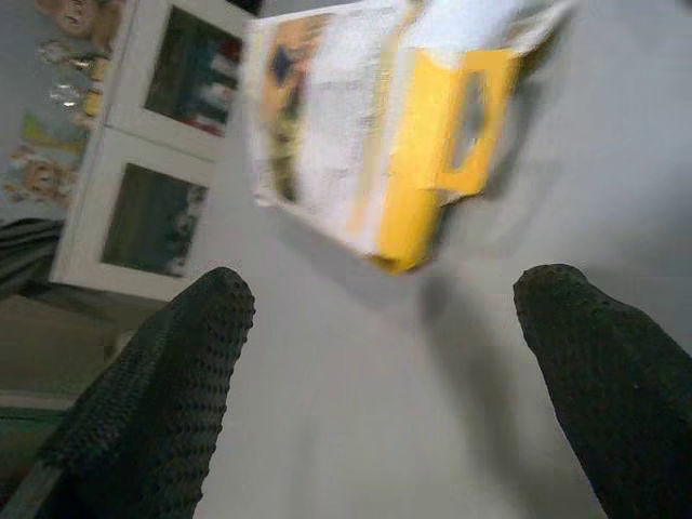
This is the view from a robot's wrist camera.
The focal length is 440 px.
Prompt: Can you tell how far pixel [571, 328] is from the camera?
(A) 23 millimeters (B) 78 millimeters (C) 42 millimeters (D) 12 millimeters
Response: (B) 78 millimeters

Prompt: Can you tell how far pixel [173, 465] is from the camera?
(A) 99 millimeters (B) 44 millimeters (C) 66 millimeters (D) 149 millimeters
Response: (C) 66 millimeters

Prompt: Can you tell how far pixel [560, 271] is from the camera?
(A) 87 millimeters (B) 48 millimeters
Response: (A) 87 millimeters

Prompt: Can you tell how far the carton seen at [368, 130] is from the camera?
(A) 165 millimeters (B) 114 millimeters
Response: (A) 165 millimeters

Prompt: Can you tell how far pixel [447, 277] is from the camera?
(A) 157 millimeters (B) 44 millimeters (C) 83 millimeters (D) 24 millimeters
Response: (A) 157 millimeters

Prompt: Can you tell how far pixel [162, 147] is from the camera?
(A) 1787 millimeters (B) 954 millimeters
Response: (B) 954 millimeters

